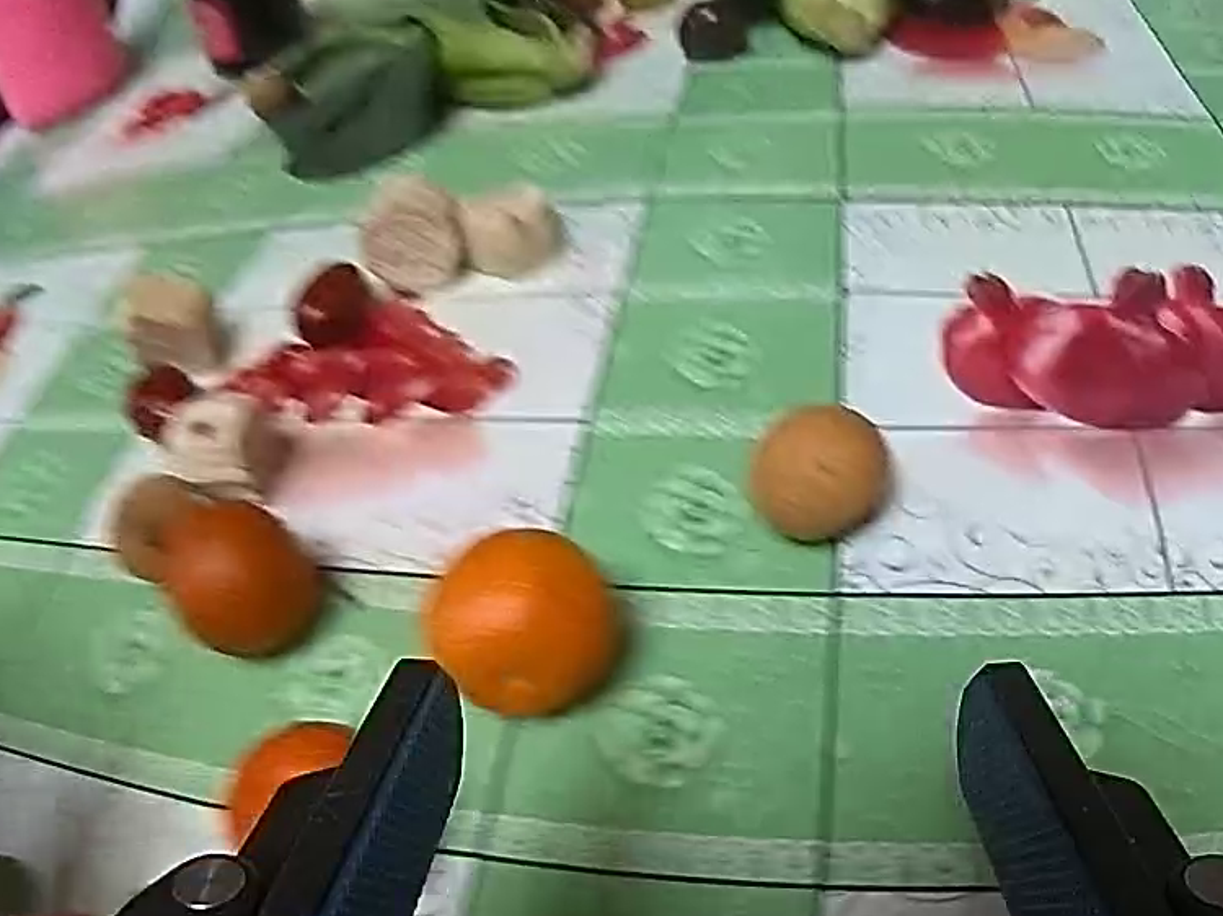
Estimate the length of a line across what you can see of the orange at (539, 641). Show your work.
True size ~ 3.3 cm
Endpoints: (464, 551), (584, 696)
Apparent size = sqrt((584 - 464)**2 + (696 - 551)**2) = 188 px
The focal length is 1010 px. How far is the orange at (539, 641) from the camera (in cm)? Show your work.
Depth = focal length * true size / apparent size = 1010 * 3.3 / 188 = 17.7 cm
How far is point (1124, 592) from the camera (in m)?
0.183
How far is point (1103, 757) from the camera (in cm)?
15.9
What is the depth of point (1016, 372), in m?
0.232
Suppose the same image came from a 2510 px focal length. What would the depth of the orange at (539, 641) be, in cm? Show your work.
Depth = focal length * true size / apparent size = 2510 * 3.3 / 188 = 44.1 cm
